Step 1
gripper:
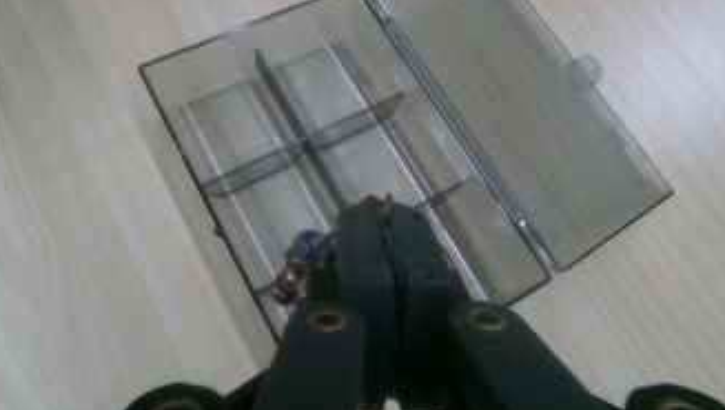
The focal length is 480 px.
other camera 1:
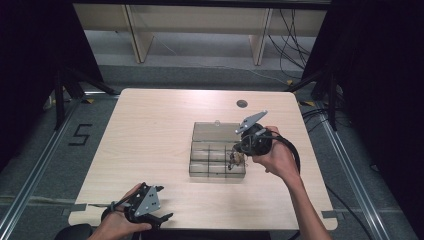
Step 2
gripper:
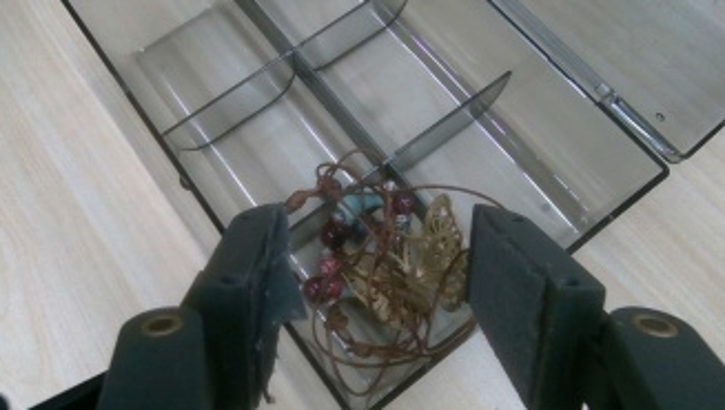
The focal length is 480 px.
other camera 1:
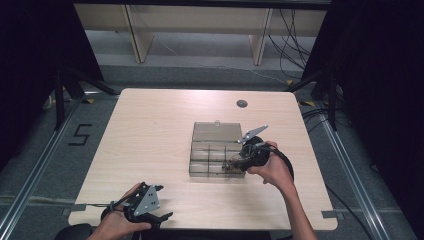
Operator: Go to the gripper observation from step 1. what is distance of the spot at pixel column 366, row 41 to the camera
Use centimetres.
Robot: approximately 28.6 centimetres
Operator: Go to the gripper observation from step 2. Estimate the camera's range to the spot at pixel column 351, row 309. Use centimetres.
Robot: approximately 17.6 centimetres
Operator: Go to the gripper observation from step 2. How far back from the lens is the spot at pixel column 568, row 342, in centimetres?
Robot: approximately 7.3 centimetres
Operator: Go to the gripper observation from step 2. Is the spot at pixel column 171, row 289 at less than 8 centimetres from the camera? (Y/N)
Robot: N
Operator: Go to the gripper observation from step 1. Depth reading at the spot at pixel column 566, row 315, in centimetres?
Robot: approximately 26.9 centimetres
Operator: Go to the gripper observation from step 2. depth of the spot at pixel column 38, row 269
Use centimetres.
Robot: approximately 18.3 centimetres
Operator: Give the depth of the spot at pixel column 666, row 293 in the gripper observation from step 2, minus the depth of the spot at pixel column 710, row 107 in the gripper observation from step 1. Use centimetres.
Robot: -13.1 centimetres
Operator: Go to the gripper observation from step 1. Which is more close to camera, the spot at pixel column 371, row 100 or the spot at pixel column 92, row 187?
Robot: the spot at pixel column 92, row 187
